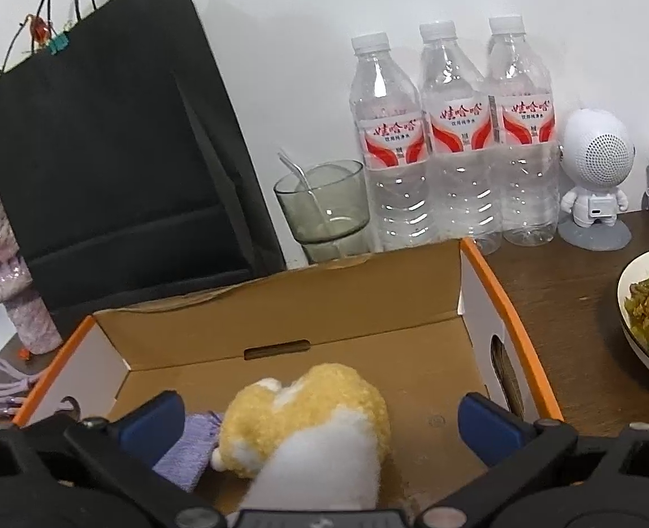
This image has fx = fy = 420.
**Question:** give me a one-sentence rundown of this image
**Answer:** A gripper reaches over an open cardboard box holding a yellow and white fluffy item, with water bottles, a glass, a black bag and a small white astronaut-like figure behind it.

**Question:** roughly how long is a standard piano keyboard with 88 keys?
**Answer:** It's about 1.2 metres long.

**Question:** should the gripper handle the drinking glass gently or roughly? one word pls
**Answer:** Gently

**Question:** Give the depth of the plush at (x=315, y=420) relative to the camera. No need to be exact. Reply in plain English.
**Answer:** It's 18 cm away.

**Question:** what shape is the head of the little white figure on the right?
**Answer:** Its head is round, like a ball.

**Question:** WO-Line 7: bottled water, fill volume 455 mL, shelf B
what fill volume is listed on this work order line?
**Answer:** The listed fill volume is 455 mL.

